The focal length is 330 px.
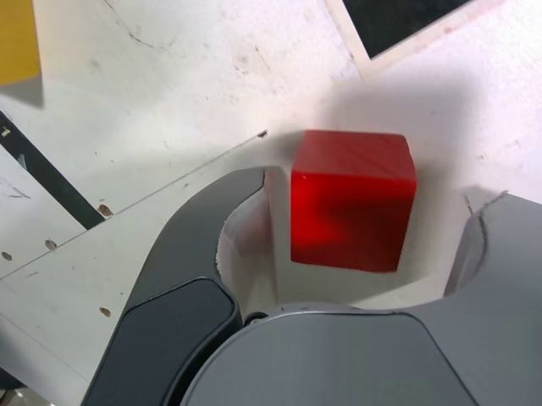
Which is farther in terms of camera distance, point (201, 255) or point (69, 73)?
point (69, 73)

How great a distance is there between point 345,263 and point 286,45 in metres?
0.084

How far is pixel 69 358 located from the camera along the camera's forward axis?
1.032 feet

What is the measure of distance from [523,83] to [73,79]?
0.606 feet

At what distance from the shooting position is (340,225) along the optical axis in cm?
11.2

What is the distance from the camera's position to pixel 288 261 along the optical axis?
0.183 m

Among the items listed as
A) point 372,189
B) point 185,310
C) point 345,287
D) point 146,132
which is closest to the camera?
point 185,310

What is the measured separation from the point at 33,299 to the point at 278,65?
0.278 m

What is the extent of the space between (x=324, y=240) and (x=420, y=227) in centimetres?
6.5

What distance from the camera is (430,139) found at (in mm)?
132

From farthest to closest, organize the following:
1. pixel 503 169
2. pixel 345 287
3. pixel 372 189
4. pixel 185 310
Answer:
pixel 345 287 → pixel 503 169 → pixel 372 189 → pixel 185 310

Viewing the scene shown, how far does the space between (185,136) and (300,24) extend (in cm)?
7.1

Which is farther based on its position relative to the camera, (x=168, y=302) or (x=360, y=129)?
(x=360, y=129)

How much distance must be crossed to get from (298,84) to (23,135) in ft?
0.500

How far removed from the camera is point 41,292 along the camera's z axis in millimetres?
262

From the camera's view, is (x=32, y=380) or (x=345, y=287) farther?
(x=32, y=380)

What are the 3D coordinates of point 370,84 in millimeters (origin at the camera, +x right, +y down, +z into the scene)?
(39, -46, 126)

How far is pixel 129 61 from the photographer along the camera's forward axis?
142 mm

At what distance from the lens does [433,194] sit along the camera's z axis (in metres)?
0.144

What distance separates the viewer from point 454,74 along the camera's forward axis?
0.386 ft

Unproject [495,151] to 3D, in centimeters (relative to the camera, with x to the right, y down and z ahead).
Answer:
(8.9, -2.0, 12.9)

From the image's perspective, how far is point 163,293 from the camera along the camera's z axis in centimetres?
7.3

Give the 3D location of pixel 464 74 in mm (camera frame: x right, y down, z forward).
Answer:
(70, -46, 117)
